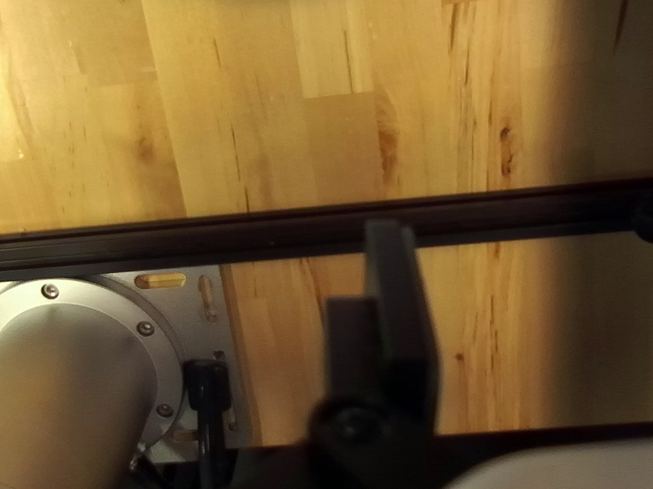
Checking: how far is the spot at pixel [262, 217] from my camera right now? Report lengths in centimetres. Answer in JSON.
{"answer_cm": 45.9}
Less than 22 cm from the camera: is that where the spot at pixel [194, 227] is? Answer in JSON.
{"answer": false}
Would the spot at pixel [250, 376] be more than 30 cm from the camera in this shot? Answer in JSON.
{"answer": true}
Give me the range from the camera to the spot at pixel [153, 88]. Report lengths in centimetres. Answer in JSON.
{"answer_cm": 43.3}
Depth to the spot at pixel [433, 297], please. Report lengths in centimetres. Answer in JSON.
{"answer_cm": 47.3}
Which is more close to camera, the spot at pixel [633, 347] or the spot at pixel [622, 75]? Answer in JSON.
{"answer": "spot at pixel [622, 75]"}
